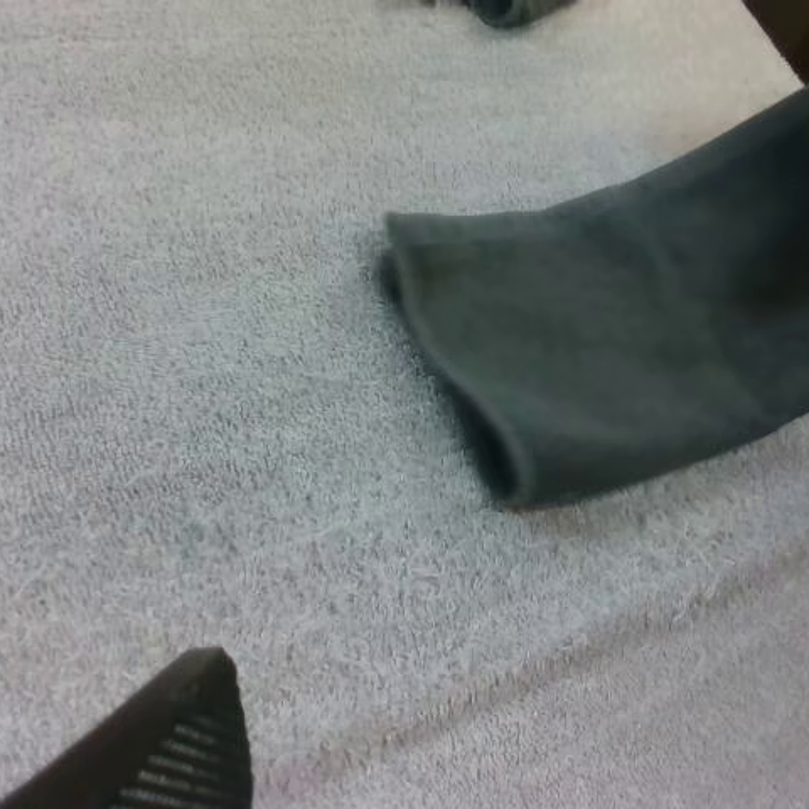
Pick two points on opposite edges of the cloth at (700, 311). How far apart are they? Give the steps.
Physical span ≈ 12.9 cm
Edges: (655, 172), (742, 441)
Span in the image = √((742 - 655)² + (441 - 172)²) = 283 px
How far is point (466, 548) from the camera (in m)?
0.333
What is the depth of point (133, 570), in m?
0.278
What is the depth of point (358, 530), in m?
0.317
